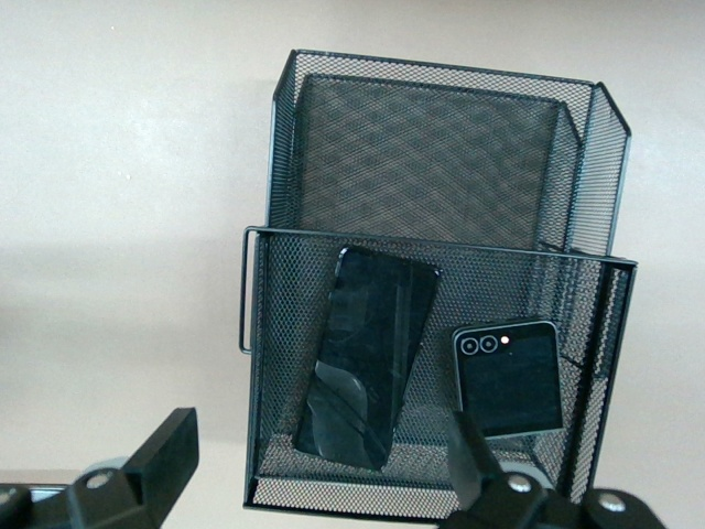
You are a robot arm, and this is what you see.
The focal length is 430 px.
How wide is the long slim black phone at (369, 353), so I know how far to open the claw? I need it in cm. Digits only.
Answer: 6.9
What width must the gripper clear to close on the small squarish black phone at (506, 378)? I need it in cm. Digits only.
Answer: 7.2
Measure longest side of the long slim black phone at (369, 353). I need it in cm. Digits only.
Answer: 16.3
